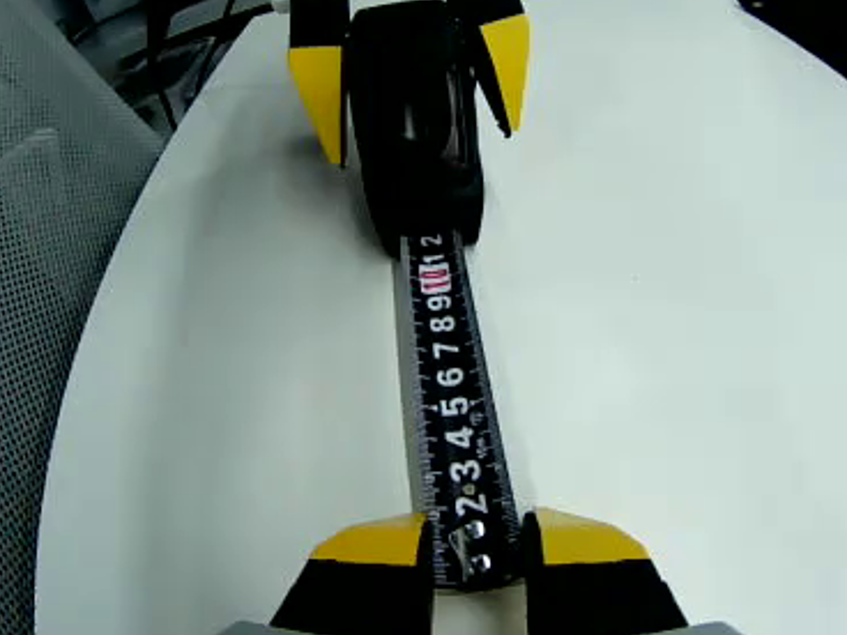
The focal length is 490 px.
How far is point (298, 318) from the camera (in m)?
0.17
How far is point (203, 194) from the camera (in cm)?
23.3
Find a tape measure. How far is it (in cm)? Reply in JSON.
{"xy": [470, 505], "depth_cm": 12.1}
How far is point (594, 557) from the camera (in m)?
0.08
